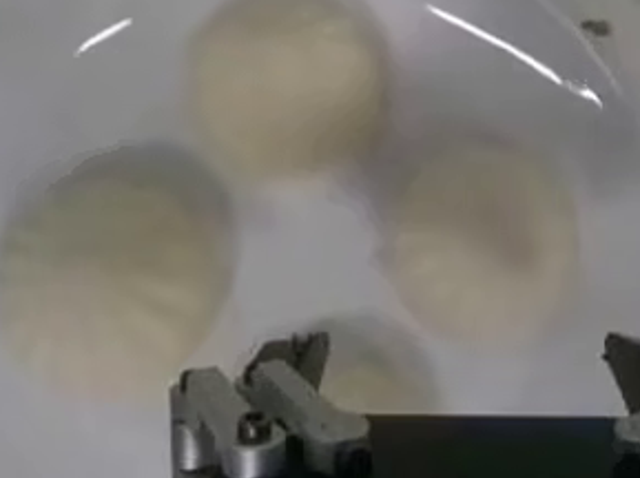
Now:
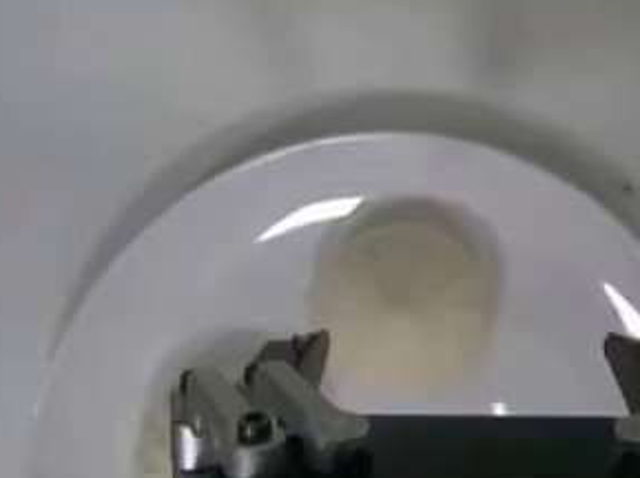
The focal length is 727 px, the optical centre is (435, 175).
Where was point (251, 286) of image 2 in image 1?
[107, 99]
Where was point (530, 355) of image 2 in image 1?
[435, 129]
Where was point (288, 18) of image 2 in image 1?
out of view
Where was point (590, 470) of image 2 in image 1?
on the gripper
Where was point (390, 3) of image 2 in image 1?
out of view
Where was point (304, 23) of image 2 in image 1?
out of view
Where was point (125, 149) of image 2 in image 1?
out of view
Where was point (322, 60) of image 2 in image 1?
out of view
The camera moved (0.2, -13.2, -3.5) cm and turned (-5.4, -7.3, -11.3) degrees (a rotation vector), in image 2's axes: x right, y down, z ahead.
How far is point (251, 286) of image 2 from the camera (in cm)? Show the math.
Match in image 1: (107, 99)
Lens distortion: small
Corrected for the turn = (107, 99) rotated by (5.4, 7.3, 11.3) degrees = (235, -18)
Shift in y = -18 - 286 = -304 px
Pixels from centre = -18 - 175 = -193 px
Depth = (focal length * move down - pixels from centre * move ahead) / shift = (727 * (-13.2) - (-193) * (-3.5)) / (-304) = (-9596.4 - 675.5) / (-304) = -10271.9 / (-304) = 33.8 cm
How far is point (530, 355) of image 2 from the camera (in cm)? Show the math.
Match in image 1: (435, 129)
Lens distortion: small
Corrected for the turn = (435, 129) rotated by (5.4, 7.3, 11.3) degrees = (544, 69)
Shift in y = 69 - 355 = -286 px
Pixels from centre = 69 - 175 = -106 px
Depth = (focal length * move down - pixels from centre * move ahead) / shift = (727 * (-13.2) - (-106) * (-3.5)) / (-286) = (-9596.4 - 371) / (-286) = -9967.4 / (-286) = 34.9 cm
